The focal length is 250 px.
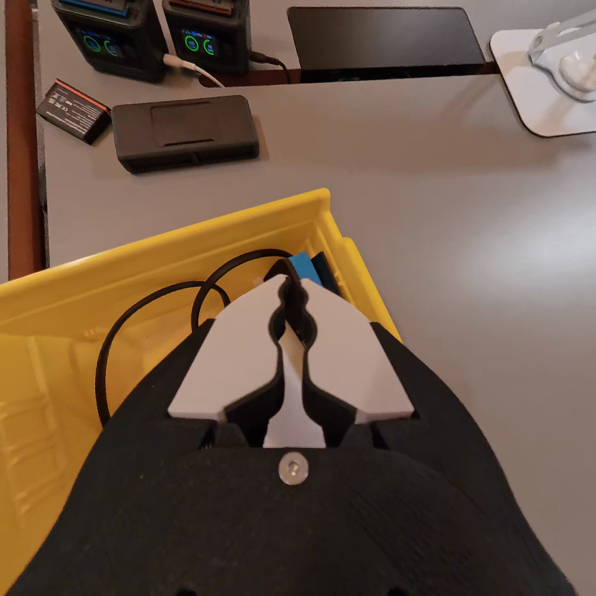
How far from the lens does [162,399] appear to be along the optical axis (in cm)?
6.7

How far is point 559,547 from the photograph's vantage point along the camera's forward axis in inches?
8.76

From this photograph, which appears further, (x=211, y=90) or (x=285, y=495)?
(x=211, y=90)

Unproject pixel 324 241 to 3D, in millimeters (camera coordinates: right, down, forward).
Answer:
(17, -37, 163)

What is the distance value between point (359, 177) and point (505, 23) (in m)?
0.349

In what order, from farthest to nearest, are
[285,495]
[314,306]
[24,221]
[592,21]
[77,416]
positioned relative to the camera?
[592,21] → [24,221] → [77,416] → [314,306] → [285,495]

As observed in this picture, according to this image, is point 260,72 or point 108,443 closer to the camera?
point 108,443

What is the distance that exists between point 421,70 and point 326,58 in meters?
0.129

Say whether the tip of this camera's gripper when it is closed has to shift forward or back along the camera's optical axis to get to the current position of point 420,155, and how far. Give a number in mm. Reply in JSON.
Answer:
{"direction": "forward", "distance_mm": 147}

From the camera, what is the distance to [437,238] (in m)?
0.272

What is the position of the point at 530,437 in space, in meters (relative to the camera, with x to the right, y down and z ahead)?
(0.224, 0.134, 0.240)

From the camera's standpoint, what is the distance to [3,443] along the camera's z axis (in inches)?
4.93

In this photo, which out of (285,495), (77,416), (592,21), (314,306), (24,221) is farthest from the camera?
(592,21)

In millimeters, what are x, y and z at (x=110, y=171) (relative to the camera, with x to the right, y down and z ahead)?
(-181, -122, 241)

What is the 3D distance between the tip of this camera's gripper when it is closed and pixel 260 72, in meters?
0.291

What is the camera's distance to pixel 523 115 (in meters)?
0.318

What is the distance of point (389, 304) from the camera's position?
25.0 centimetres

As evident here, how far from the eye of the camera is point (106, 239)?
0.747ft

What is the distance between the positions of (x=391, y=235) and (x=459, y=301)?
0.098m

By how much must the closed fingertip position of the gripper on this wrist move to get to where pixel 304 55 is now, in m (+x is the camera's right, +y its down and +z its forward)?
(0.009, -0.280, 0.155)

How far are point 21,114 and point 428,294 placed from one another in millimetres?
435

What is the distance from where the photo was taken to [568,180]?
31.1 centimetres

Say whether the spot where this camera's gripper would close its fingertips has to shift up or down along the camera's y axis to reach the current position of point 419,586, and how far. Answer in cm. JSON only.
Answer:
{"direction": "down", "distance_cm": 5.2}

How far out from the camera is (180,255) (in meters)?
0.147

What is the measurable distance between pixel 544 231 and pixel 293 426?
1.163 feet

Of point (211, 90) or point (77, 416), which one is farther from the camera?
point (211, 90)

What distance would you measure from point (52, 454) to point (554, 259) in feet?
1.560
